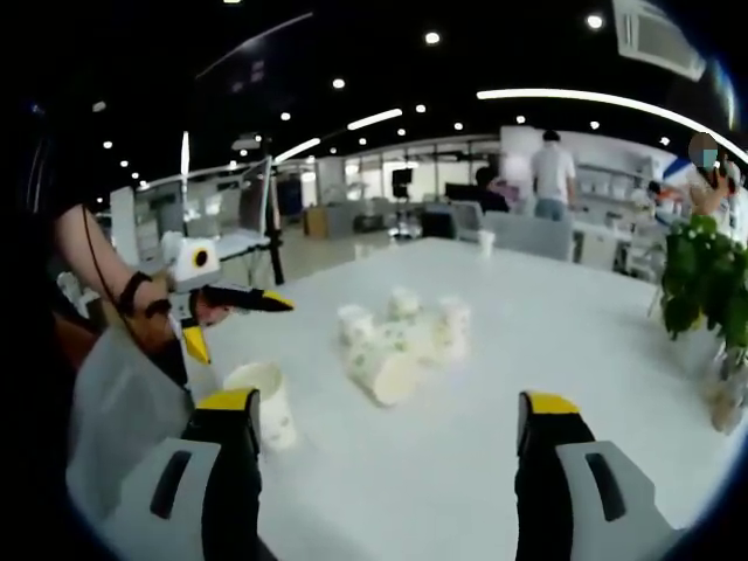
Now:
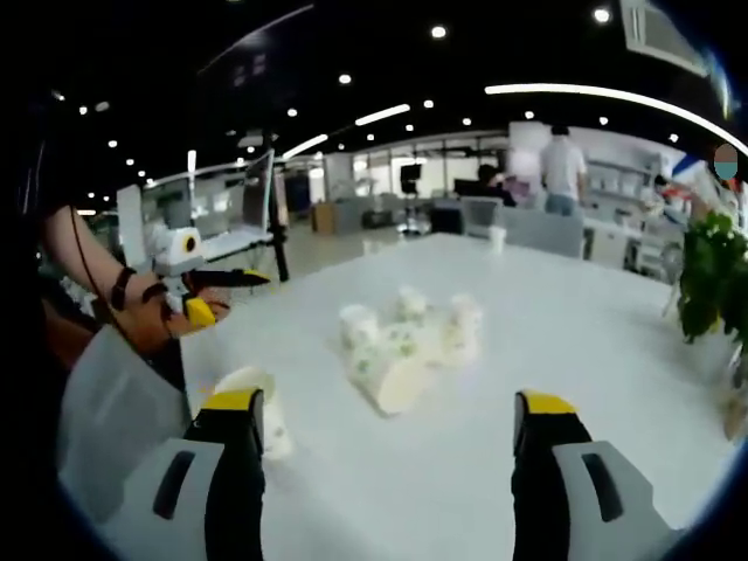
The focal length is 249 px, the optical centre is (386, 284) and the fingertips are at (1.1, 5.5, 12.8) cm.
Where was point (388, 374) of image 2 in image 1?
[383, 369]
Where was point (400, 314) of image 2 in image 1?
[393, 314]
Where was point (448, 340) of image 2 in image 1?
[438, 338]
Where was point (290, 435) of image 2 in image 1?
[294, 424]
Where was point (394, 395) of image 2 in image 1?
[389, 389]
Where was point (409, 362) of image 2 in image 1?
[403, 358]
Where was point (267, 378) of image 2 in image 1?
[273, 369]
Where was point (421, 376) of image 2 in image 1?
[414, 372]
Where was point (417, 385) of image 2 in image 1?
[411, 379]
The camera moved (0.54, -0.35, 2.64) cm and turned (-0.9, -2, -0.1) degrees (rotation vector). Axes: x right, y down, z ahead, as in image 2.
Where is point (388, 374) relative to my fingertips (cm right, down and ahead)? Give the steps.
Same point in image 1: (383, 369)
Lens distortion: small
Corrected for the turn = (383, 369) rotated by (0.9, 2, 0.1) degrees = (392, 365)
Parallax in y = 365 - 374 = -9 px, too small to triangulate
Depth by eye ≈ 25.8 cm
Right of the camera ≈ 0.2 cm
Down from the camera ≈ 9.8 cm
From the fingertips = (right, down, depth) - fingertips = (0.2, 9.8, 25.8) - (1.1, 5.5, 12.8) = (-0.9, 4.3, 13.0) cm
Between the fingers? no
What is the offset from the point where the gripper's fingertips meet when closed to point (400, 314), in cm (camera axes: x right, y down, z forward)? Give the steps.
Same point in image 1: (393, 314)
Lens distortion: small
Corrected for the turn = (393, 314) rotated by (0.9, 2, 0.1) degrees = (402, 310)
Parallax in y = 310 - 314 = -4 px, too small to triangulate
Depth by eye ≈ 39.0 cm
Right of the camera = (x - centre x) × depth / focal length = (400 - 386) × 39.0 / 249 = 2.2 cm
Down from the camera = (y - centre y) × depth / focal length = (314 - 284) × 39.0 / 249 = 4.7 cm
From the fingertips = (right, down, depth) - fingertips = (2.2, 4.7, 39.0) - (1.1, 5.5, 12.8) = (1.1, -0.8, 26.2) cm
Between the fingers? no
